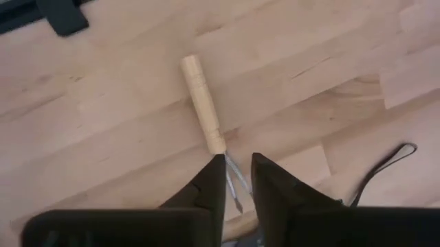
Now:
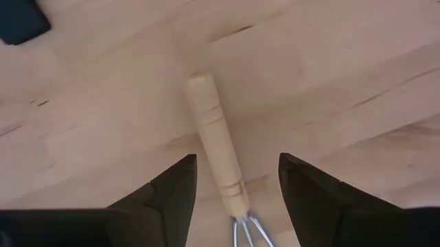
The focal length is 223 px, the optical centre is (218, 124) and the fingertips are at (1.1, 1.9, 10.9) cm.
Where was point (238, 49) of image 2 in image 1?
[216, 39]
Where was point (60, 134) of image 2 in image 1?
[90, 100]
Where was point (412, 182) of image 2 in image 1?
[334, 131]
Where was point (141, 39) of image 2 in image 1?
[152, 32]
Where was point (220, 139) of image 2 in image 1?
[205, 97]
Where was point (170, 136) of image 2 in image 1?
[171, 100]
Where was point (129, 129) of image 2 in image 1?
[142, 96]
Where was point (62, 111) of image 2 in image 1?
[93, 84]
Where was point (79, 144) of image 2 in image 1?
[105, 108]
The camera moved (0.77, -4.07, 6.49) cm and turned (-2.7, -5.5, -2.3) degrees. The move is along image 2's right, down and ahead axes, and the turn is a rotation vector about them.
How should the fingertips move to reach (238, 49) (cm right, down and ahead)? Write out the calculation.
Match in image 1: (216, 39)
Lens distortion: small
Without the rotation = (216, 39) rotated by (2.7, 5.5, 2.3) degrees = (241, 27)
Parallax in y = 27 - 49 = -22 px
Pixels from centre = 27 - 124 = -97 px
Depth = (focal length · move down - pixels from centre · move ahead) / parallax = (223 · (-4.07) - (-97) · 6.49) / (-22) = (-907.61 - (-629.53)) / (-22) = -278.08 / (-22) = 12.6 cm
Right of the camera = (x - centre x) · depth / focal length = (238 - 218) · 12.6 / 223 = 1.1 cm
Down from the camera = (y - centre y) · depth / focal length = (49 - 124) · 12.6 / 223 = -4.2 cm
From the fingertips = (right, down, depth) - fingertips = (1.1, -4.2, 12.6) - (1.1, 1.9, 10.9) = (0.0, -6.1, 1.7) cm
If I closed now, would that point be between the fingertips? no
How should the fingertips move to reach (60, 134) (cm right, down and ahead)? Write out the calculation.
Match in image 1: (90, 100)
Lens distortion: small
Without the rotation = (90, 100) rotated by (2.7, 5.5, 2.3) degrees = (118, 86)
Parallax in x = 118 - 60 = 58 px
Pixels from centre = 118 - 218 = -100 px
Depth = (focal length · move right - pixels from centre · move ahead) / parallax = (223 · 0.77 - (-100) · 6.49) / 58 = (171.71 - (-649)) / 58 = 820.71 / 58 = 14.2 cm
Right of the camera = (x - centre x) · depth / focal length = (60 - 218) · 14.2 / 223 = -10.1 cm
Down from the camera = (y - centre y) · depth / focal length = (134 - 124) · 14.2 / 223 = 0.6 cm
From the fingertips = (right, down, depth) - fingertips = (-10.1, 0.6, 14.2) - (1.1, 1.9, 10.9) = (-11.2, -1.3, 3.3) cm
If I closed now, would that point be between the fingertips? no
